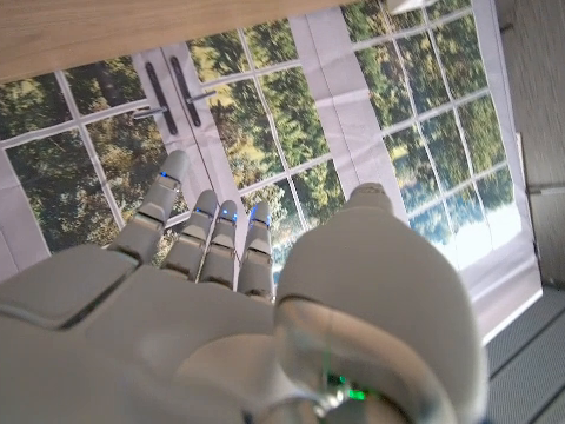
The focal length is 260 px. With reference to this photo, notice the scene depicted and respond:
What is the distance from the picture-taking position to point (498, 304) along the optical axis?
0.821m

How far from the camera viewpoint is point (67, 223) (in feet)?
1.294

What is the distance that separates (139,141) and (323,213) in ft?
1.294

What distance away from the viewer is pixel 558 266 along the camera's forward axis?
5.215 ft

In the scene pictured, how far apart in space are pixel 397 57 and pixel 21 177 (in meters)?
0.835

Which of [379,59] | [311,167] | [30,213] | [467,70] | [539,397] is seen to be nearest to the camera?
[30,213]

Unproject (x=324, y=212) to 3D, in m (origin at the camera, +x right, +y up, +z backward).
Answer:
(0.088, -0.002, -0.599)

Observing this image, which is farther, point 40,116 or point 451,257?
point 451,257

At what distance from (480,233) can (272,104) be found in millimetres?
665

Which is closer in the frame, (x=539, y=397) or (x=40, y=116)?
(x=40, y=116)

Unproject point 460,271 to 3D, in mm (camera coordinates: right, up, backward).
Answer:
(468, -148, -760)

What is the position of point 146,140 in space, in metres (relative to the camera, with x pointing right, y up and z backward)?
(-0.245, 0.118, -0.445)

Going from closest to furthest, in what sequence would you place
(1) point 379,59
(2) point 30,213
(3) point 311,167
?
(2) point 30,213, (3) point 311,167, (1) point 379,59

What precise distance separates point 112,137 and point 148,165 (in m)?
0.073

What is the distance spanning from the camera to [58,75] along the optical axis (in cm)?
39.4

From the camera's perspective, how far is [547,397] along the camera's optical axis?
1.206 meters

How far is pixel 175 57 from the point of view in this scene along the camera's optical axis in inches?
18.59

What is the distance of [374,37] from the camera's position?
685 millimetres

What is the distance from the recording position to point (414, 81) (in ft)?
2.388

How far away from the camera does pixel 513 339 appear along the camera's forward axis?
1469 mm

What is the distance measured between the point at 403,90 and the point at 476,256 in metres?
0.461

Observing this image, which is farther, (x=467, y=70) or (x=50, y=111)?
(x=467, y=70)

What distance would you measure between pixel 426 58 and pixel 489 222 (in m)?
0.447
